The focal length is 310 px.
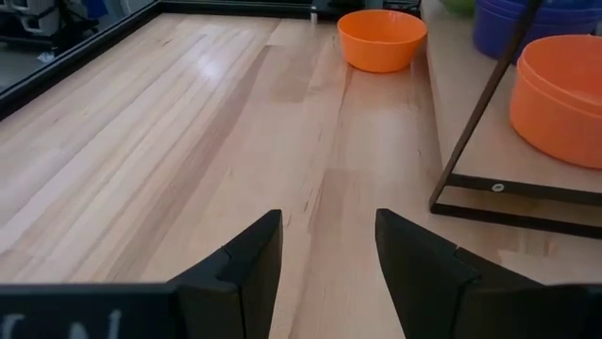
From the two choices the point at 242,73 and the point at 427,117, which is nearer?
the point at 427,117

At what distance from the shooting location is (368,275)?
0.21 metres

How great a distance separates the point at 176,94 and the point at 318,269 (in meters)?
0.29

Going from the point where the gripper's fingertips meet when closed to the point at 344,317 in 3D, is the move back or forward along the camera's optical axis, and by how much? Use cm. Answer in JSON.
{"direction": "forward", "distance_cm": 8.5}

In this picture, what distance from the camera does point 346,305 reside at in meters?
0.20

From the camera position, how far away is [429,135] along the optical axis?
31.9cm

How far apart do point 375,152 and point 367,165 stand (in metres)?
0.02

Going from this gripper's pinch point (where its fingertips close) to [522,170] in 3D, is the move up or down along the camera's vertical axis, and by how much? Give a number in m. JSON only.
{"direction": "up", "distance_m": 0.020}

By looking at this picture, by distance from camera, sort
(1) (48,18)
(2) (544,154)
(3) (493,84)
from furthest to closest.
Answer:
(1) (48,18) > (2) (544,154) > (3) (493,84)

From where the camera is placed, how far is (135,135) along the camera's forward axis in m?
0.33

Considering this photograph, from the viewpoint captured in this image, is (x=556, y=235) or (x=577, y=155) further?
(x=556, y=235)

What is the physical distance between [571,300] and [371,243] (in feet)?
0.65

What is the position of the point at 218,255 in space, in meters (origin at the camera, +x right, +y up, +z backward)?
(-0.020, -0.019, -0.071)

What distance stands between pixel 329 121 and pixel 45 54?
10.361 ft

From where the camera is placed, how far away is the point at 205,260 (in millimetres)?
68

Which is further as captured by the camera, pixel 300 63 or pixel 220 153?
pixel 300 63

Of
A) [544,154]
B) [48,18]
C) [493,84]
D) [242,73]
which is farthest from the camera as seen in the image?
[48,18]

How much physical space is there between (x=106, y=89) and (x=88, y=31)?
313.4 centimetres

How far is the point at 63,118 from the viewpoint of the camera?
0.35m

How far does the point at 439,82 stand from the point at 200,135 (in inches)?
10.03

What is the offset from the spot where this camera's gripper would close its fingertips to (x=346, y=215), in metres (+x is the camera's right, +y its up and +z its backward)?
(0.025, -0.016, -0.141)

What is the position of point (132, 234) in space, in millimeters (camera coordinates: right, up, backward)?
(-136, -48, -240)

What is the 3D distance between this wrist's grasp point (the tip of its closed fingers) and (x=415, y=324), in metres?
0.04

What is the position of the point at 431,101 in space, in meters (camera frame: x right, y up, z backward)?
(0.152, 0.085, -0.362)

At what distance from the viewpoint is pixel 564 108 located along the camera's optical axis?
0.20 m

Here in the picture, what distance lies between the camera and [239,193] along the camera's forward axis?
10.57 inches

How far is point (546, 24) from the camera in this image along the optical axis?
286 millimetres
